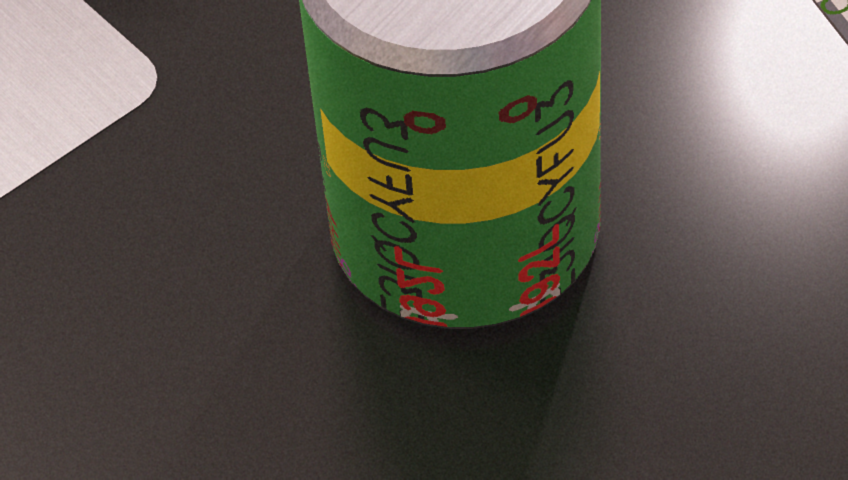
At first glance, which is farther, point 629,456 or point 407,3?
point 629,456

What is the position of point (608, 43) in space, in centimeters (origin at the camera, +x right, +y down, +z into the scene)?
(5.3, -5.7, 73.8)

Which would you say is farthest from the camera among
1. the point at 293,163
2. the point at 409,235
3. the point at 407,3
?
the point at 293,163

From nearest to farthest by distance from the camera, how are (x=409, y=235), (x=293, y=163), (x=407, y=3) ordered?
(x=407, y=3) < (x=409, y=235) < (x=293, y=163)

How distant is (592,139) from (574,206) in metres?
0.019

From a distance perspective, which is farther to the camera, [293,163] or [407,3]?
[293,163]

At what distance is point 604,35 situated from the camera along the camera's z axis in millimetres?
740

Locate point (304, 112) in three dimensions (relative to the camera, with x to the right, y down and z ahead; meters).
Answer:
(-0.034, -0.036, 0.728)

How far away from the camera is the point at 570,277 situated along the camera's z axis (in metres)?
0.677

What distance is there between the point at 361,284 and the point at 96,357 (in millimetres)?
73

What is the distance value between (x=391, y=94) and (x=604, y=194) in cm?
11.8

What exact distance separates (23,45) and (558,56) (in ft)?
0.685

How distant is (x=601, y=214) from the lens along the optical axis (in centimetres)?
70.0

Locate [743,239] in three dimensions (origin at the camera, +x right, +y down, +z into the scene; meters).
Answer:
(0.087, 0.000, 0.692)

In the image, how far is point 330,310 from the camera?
685mm

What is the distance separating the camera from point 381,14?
600 mm

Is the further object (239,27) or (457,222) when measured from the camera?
(239,27)

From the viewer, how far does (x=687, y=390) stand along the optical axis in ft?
2.176

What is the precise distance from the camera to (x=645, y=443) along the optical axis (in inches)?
25.74

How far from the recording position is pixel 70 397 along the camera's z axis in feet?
2.205

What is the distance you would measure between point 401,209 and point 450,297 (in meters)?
0.036

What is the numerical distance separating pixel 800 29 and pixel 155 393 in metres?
0.217

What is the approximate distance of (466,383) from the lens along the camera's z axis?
668mm
